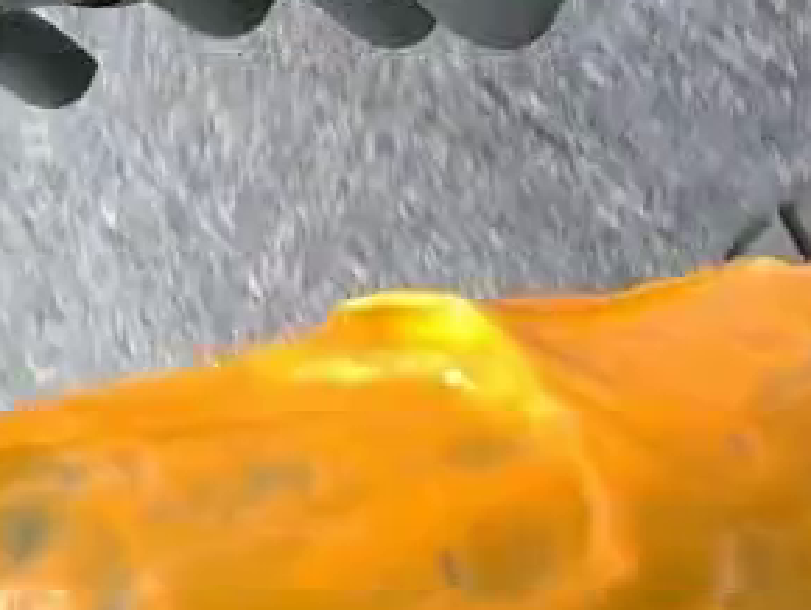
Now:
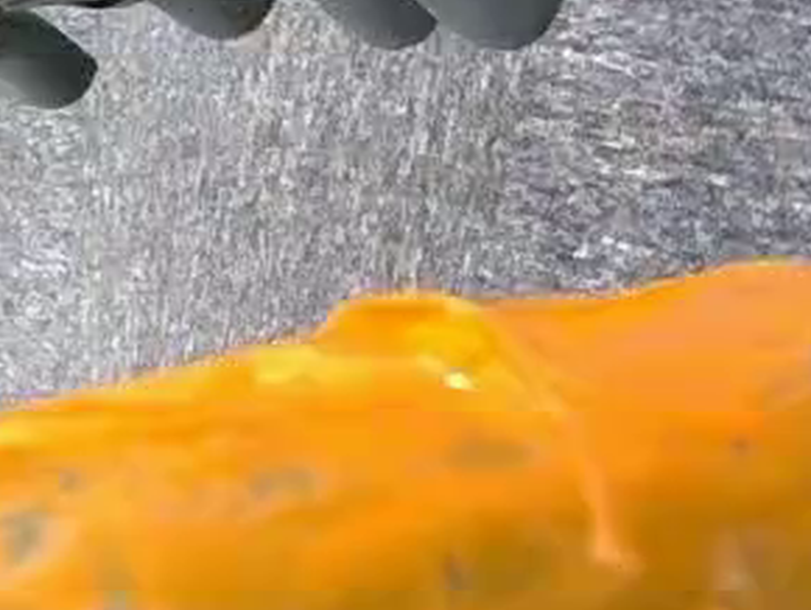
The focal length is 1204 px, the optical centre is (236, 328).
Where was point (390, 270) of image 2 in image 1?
out of view
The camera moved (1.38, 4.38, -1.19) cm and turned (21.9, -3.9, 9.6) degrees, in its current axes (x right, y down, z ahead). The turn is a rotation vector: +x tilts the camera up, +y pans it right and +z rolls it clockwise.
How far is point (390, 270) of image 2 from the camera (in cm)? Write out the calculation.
Match in image 1: out of view, so can't triangulate
Depth ≈ 67.6 cm
